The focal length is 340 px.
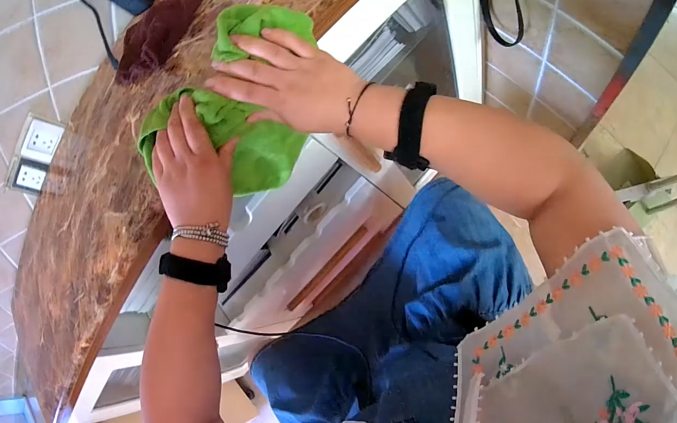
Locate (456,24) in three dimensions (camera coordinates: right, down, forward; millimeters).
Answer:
(201, -323, 488)

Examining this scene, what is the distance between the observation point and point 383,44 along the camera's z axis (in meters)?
0.538

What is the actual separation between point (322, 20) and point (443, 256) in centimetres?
39.5

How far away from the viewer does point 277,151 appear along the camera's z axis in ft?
1.305

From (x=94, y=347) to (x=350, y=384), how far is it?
1.500ft

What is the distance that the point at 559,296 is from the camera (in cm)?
20.6

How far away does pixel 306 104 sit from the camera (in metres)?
0.306

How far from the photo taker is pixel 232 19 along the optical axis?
0.886 ft

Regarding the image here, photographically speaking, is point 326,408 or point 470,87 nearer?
point 326,408

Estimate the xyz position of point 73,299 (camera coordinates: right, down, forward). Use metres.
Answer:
(-0.412, 0.134, 0.386)

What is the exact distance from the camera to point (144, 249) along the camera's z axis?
1.181ft

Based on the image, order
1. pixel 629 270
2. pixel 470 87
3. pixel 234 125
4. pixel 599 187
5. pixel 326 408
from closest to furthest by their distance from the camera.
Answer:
pixel 629 270, pixel 599 187, pixel 234 125, pixel 326 408, pixel 470 87

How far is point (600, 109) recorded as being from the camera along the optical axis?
454 millimetres

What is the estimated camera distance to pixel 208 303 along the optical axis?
0.295 m

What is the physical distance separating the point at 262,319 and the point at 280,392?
22.4 centimetres

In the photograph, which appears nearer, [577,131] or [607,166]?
[577,131]

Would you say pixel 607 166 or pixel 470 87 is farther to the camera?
pixel 607 166

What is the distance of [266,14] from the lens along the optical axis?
26.6cm

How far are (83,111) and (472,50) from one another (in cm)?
76.5

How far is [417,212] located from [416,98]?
34.8cm

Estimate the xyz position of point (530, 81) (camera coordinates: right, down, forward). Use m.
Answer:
(0.416, -0.284, 0.605)

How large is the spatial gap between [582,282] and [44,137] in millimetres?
864

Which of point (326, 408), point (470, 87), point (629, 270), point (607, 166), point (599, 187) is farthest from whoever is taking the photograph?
point (607, 166)
